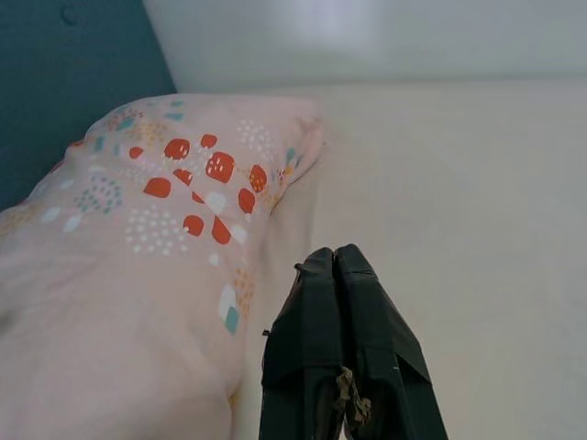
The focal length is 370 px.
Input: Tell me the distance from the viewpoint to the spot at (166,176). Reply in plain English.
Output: From the lens, the spot at (166,176) is about 41.3 cm away.
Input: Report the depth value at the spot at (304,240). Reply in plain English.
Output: The range from the camera to the spot at (304,240) is 50.7 cm.
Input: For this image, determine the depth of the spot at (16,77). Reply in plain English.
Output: The camera sees the spot at (16,77) at a depth of 49.8 cm.
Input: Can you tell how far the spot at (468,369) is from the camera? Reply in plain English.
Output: The spot at (468,369) appears at a camera distance of 35.5 cm.
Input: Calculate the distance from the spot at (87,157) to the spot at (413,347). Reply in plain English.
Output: Straight-line distance, the spot at (87,157) to the spot at (413,347): 47.5 cm.
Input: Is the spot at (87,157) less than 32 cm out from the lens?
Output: No.
